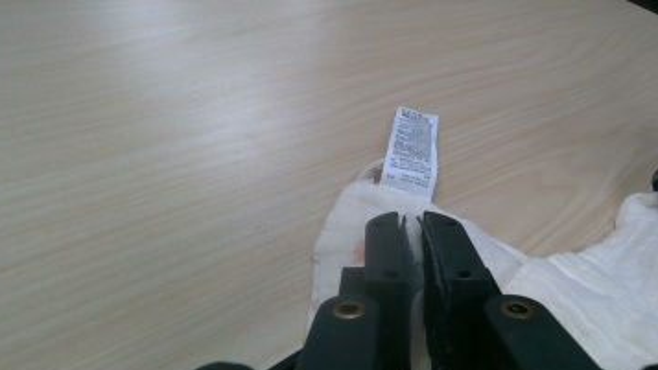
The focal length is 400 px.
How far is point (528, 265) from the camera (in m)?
0.194
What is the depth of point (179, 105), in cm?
24.1
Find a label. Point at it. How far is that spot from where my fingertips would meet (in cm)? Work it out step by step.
Where the fingertips would meet: at (406, 247), depth ~ 11.4 cm
Label: at (411, 153), depth ~ 23.8 cm
Forward = object depth - fingertip depth = 23.8 - 11.4 = 12.4 cm
Right of the fingertips ~ 1.4 cm
Down from the fingertips ~ -4.8 cm
Total distance = sqrt(forward**2 + right**2 + down**2) = sqrt(12.4**2 + 1.4**2 + (-4.8)**2) = 13.4 cm
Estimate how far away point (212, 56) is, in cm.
28.4
